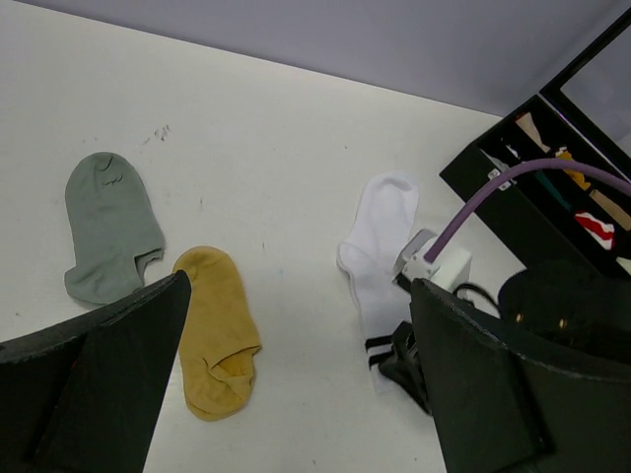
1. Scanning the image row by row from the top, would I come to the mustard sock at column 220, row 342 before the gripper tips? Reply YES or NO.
NO.
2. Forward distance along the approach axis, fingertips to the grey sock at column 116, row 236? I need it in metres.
That'd be 0.160 metres.
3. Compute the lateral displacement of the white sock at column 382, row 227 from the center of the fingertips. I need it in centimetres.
9.2 centimetres right to line up with the white sock at column 382, row 227.
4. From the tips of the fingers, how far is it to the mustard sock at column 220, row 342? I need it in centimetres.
24.6 centimetres from the fingertips.
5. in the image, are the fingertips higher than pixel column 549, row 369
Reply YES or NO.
YES.
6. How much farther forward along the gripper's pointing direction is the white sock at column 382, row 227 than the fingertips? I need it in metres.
It's 0.255 metres.
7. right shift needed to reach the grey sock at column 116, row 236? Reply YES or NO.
NO.
